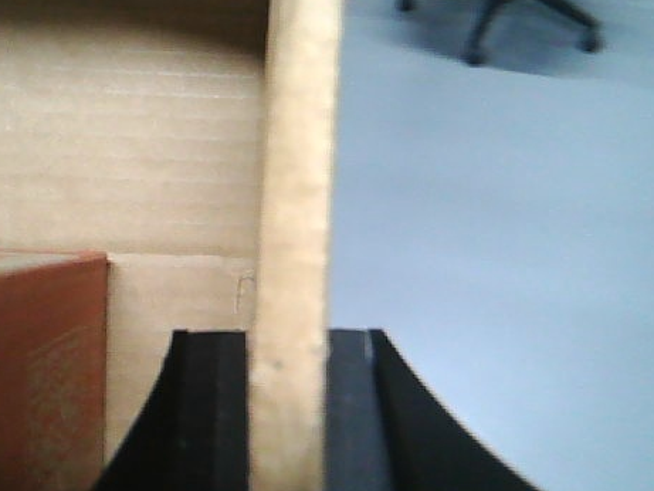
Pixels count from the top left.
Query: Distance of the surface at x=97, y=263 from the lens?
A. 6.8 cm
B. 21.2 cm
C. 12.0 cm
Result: B.
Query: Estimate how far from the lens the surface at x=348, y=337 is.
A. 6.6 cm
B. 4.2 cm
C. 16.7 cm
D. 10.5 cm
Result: D.
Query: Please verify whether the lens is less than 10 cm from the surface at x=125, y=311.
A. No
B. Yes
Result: A.
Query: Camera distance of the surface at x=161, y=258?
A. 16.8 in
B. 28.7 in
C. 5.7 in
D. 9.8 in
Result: D.
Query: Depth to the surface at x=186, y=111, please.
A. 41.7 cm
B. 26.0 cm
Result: B.
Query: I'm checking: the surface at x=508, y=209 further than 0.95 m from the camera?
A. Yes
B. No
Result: A.
